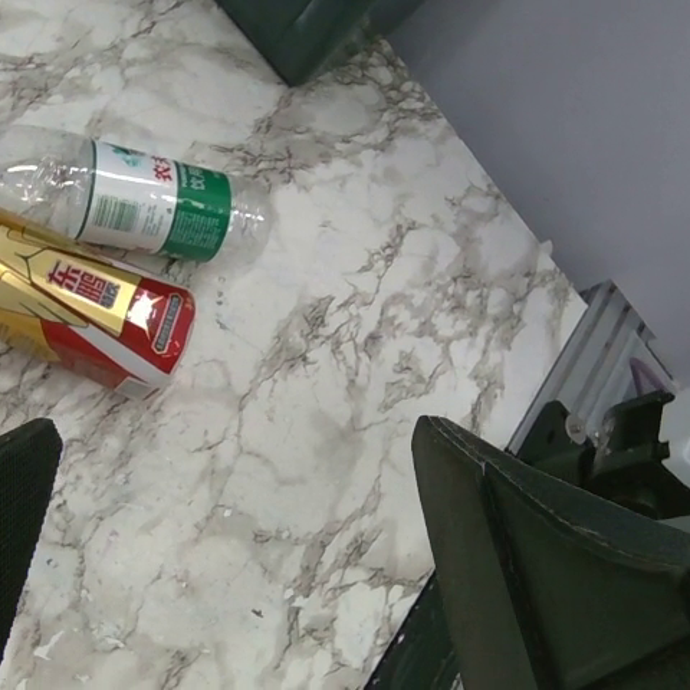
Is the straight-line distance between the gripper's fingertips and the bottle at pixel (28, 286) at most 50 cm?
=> yep
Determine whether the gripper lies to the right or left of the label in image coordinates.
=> right
